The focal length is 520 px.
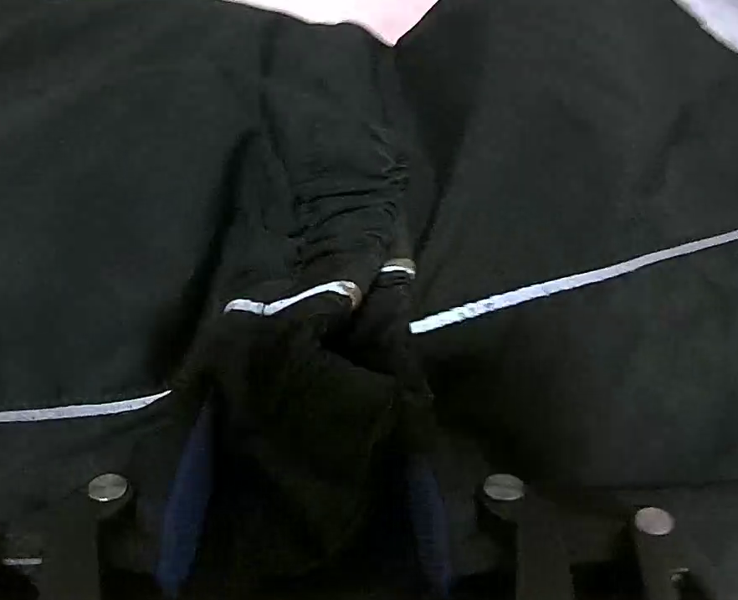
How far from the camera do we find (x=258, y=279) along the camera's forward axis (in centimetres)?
14.1

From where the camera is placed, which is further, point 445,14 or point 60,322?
point 445,14

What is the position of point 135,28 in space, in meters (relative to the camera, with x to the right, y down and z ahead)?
(-0.096, -0.113, 0.178)

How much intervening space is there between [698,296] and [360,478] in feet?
0.43

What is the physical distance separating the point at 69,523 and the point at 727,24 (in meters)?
0.47

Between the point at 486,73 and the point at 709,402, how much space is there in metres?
0.14

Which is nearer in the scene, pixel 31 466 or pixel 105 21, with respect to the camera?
pixel 31 466

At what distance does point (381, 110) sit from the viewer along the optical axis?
16.9 centimetres

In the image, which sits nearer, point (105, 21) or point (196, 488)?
point (196, 488)

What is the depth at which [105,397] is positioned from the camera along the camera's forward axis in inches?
5.12

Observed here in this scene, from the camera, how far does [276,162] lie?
0.16 m

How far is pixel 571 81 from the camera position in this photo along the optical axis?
0.521 feet

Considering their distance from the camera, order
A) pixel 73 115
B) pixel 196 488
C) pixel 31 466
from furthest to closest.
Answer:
pixel 73 115, pixel 31 466, pixel 196 488

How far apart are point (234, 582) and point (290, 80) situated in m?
0.16

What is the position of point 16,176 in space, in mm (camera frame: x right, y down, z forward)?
(-122, -41, 144)

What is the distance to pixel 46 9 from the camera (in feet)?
0.60

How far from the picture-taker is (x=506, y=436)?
0.14 metres

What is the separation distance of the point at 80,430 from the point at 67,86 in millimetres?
129

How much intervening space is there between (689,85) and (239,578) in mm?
244

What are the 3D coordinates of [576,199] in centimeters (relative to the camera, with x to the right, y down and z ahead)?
(6.6, -3.0, 15.2)

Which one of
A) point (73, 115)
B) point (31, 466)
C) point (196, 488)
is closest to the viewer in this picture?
point (196, 488)

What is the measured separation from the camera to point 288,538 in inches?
4.53

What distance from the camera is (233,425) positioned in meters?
0.12
